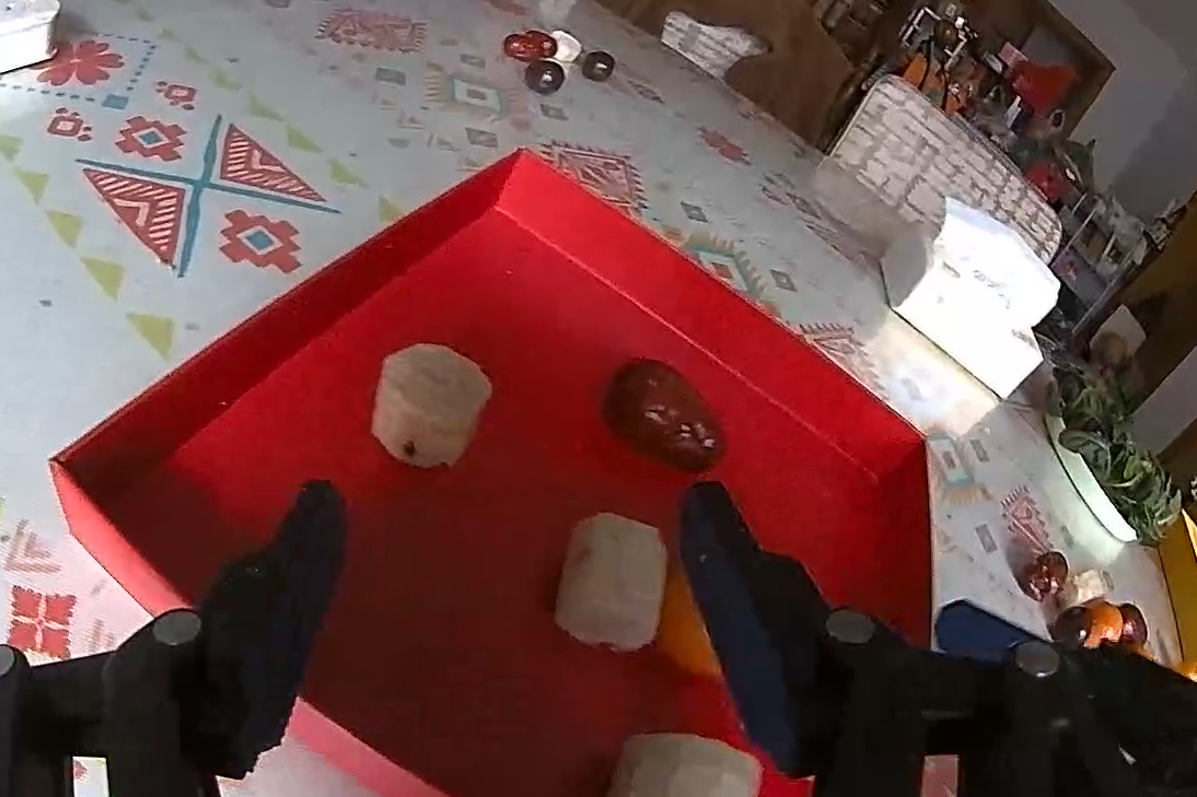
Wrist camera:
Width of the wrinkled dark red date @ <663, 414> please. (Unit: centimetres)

2.9

